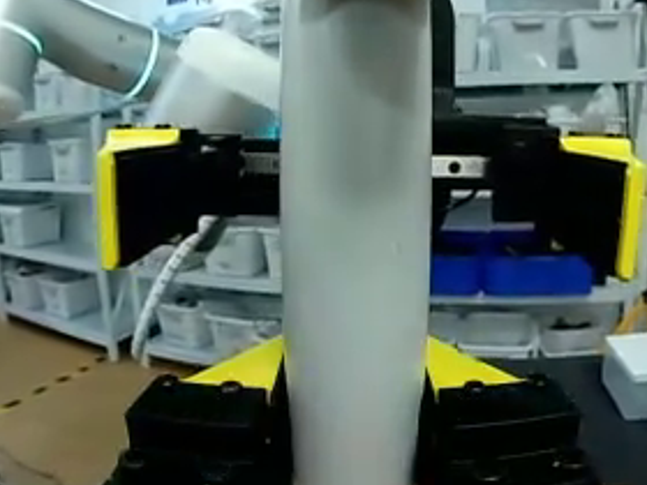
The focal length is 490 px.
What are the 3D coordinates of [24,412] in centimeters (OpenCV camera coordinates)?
(-133.6, 81.5, 180.4)

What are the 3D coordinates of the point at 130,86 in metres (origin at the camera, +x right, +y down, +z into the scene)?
(-0.258, -0.197, 0.585)

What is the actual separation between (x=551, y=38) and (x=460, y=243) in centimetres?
100.5

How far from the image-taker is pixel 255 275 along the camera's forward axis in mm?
2182

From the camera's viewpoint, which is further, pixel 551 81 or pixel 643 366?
pixel 551 81

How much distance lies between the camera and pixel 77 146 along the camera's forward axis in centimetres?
234.0

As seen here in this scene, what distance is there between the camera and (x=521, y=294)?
5.578ft

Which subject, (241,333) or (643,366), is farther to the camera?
(241,333)

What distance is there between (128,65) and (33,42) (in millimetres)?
137

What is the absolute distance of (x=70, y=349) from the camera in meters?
2.56

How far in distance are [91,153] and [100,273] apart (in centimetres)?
63.2

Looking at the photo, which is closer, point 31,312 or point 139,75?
point 139,75

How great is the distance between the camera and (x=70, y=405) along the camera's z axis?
1.94 metres

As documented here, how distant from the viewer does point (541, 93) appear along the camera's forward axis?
193.0 centimetres

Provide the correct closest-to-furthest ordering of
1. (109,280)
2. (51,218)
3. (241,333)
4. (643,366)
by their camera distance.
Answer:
(643,366) < (241,333) < (109,280) < (51,218)

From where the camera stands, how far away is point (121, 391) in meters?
2.14

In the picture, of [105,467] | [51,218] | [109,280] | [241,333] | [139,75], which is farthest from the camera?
[51,218]

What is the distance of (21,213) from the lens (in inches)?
104.09

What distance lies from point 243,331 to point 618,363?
1.79 m

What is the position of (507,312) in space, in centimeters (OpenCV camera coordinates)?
(81.3, 33.6, 207.2)

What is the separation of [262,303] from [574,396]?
2.00 meters

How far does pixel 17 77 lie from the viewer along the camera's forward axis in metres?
0.44

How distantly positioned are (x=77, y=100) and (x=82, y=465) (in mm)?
1910
